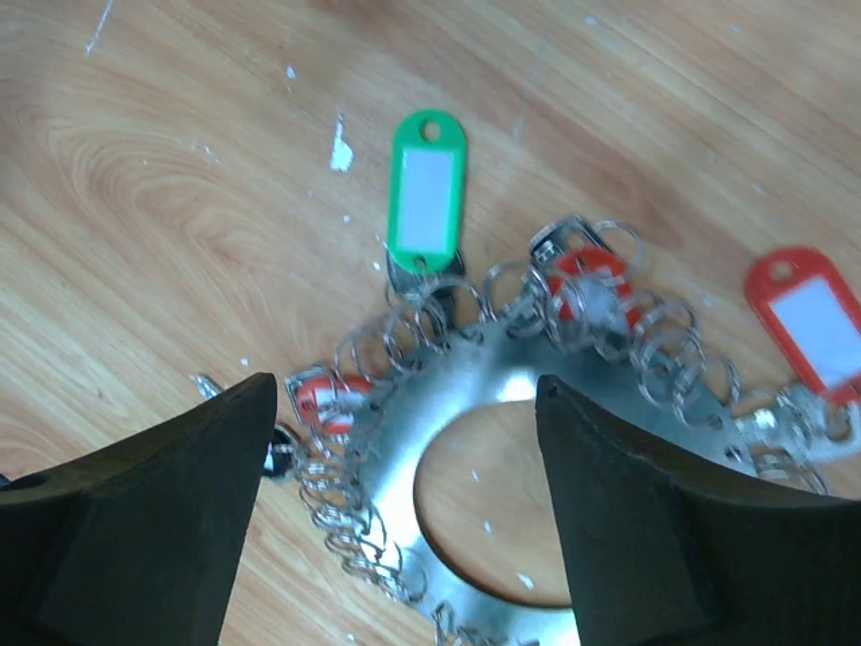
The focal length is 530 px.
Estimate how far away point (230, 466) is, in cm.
11.6
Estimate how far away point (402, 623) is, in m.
0.216
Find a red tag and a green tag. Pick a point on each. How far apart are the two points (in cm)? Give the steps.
Red tag: pixel (797, 290), depth ≈ 14.2 cm
Green tag: pixel (428, 151), depth ≈ 15.5 cm
Offset across the image ≈ 10.9 cm
Depth offset = 15.5 − 14.2 = 1.3 cm
Distance = √(offset across the image² + depth offset²) = √(10.9² + 1.3²) = 11.0 cm
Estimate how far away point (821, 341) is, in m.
0.144
